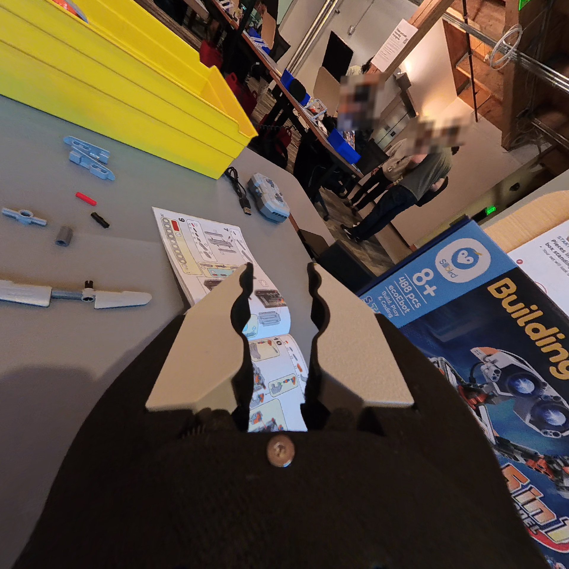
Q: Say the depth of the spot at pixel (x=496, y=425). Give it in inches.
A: 8.6in
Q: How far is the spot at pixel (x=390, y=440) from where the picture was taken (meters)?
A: 0.055m
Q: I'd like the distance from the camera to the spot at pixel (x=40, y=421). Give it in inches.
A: 5.1in
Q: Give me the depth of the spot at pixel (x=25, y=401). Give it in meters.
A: 0.131m
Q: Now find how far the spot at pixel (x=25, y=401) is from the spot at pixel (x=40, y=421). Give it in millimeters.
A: 14mm
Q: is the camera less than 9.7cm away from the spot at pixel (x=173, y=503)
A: yes
